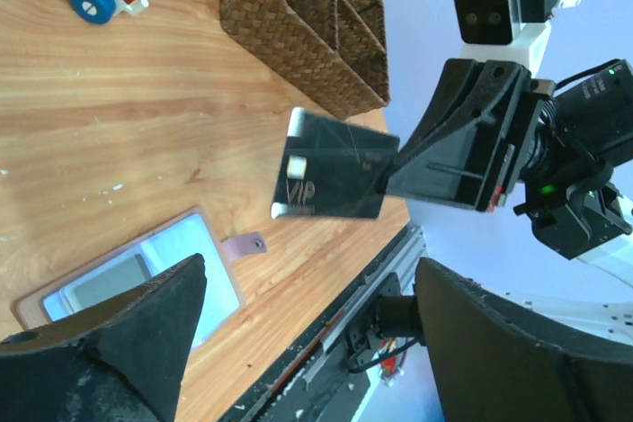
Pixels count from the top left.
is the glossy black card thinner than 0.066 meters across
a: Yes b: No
a
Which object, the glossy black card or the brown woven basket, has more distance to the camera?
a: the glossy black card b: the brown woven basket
b
